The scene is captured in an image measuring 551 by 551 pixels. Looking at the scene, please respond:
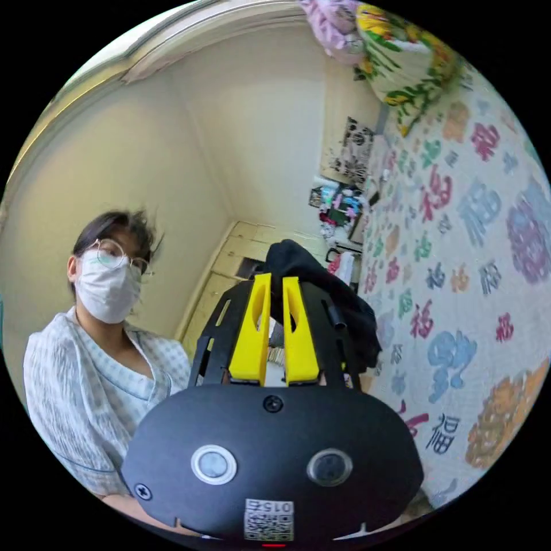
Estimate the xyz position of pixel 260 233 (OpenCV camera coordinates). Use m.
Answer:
(-0.355, -0.888, 3.154)

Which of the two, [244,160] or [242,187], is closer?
[244,160]

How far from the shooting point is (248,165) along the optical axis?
209.5 centimetres

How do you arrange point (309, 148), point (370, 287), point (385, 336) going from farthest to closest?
point (309, 148) > point (370, 287) > point (385, 336)

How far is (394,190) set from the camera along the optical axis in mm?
721

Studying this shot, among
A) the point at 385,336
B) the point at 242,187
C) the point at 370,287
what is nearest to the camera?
the point at 385,336

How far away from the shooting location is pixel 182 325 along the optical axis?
8.614 ft

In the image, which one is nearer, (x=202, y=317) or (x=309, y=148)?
(x=309, y=148)

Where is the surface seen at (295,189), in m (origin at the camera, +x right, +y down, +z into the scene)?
(0.263, -1.342, 2.213)

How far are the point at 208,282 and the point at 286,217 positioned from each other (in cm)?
195.5

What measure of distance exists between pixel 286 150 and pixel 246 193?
3.827 feet

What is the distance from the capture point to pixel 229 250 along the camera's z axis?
3132 millimetres

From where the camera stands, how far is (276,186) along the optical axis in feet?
7.520

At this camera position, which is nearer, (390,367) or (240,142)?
(390,367)

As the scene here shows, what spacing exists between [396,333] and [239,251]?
9.756 ft

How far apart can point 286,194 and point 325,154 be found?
0.994 metres

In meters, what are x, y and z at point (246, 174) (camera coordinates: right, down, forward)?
(-0.506, -1.664, 2.264)

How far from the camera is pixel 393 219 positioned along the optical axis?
704 millimetres

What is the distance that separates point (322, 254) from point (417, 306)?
8.367 ft

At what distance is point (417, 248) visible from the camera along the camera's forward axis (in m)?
0.435

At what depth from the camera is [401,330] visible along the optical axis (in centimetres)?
42.1

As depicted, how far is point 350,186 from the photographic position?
1590mm

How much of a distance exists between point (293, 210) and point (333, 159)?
123.6 centimetres
